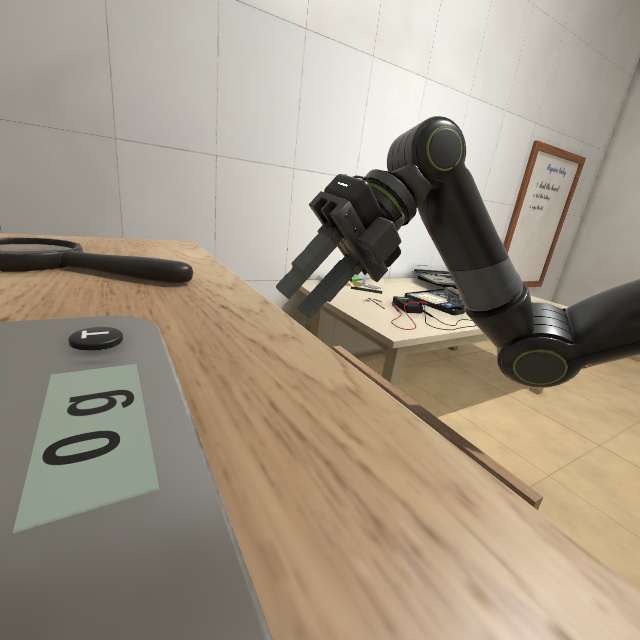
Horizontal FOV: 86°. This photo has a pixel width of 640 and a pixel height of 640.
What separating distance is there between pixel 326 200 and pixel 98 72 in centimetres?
106.2

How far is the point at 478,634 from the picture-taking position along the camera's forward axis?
7.1cm

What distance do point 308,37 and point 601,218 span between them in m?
2.474

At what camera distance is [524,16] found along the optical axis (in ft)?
5.445

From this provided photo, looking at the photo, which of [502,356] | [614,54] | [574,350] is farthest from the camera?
[614,54]

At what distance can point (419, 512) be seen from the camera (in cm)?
9.8

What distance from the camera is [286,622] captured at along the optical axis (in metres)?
0.069

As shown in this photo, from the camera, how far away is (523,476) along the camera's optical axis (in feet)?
3.835

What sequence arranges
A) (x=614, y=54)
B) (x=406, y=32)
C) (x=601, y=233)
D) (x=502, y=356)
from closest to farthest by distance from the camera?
(x=502, y=356), (x=406, y=32), (x=614, y=54), (x=601, y=233)

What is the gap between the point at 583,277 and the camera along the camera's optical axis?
2622mm

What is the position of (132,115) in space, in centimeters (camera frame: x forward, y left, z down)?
(103.8, 56.8, -62.0)

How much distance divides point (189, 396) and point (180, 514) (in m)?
0.073

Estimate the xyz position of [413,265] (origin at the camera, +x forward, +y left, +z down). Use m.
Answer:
(1.871, -0.511, -0.298)

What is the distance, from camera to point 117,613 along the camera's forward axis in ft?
0.172

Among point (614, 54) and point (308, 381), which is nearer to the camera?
point (308, 381)

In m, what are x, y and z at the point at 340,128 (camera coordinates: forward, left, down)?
(1.386, -0.083, -0.775)

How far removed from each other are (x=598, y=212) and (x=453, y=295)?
1895 millimetres

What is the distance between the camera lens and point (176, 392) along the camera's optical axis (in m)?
0.108

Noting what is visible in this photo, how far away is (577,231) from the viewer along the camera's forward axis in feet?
8.637

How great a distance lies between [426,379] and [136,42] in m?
1.720

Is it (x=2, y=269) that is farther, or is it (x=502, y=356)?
(x=502, y=356)

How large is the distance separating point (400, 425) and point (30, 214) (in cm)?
127.9

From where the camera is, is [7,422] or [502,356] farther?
[502,356]
